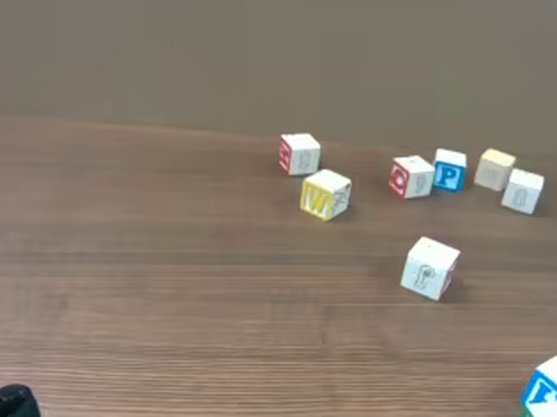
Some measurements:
Q: need width of the bird cube at pixel (328,189)
a) 4.2 centimeters
b) 1.4 centimeters
c) 2.4 centimeters
A: a
Q: Give me the range from the camera to the bird cube at pixel (328,189).
a) 97.7 centimeters
b) 22.9 centimeters
c) 47.3 centimeters
A: c
